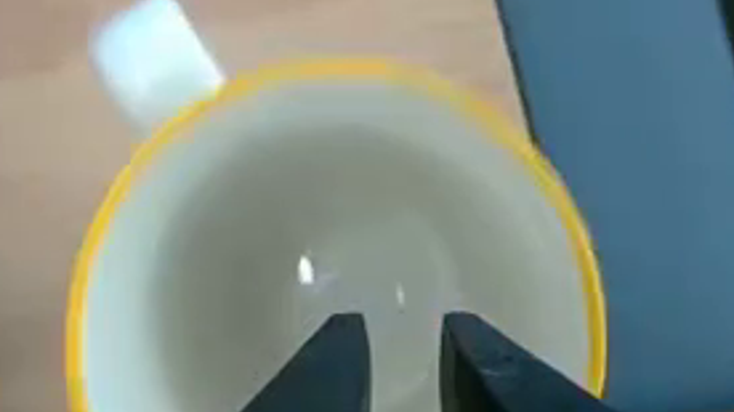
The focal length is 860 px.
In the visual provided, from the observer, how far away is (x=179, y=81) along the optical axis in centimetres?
24.3

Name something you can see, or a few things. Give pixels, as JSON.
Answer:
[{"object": "yellow-rimmed mug", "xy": [293, 192]}]

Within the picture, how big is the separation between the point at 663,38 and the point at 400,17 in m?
0.101

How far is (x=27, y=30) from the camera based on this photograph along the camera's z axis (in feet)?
0.796

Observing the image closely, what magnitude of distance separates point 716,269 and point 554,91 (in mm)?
80

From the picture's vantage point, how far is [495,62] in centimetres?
24.3

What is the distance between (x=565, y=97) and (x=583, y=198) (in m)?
0.034

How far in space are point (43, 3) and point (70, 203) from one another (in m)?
0.057

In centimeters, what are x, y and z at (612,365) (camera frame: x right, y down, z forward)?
(8.1, 5.3, 28.9)

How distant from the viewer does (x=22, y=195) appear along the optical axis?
0.782 ft

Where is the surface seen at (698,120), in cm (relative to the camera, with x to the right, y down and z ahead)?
(11.0, -2.8, 29.2)

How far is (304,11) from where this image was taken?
0.245 m

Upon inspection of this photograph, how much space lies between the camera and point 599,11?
0.292 metres

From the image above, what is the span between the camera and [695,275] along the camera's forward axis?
0.290m

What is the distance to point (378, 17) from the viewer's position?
24.5 centimetres
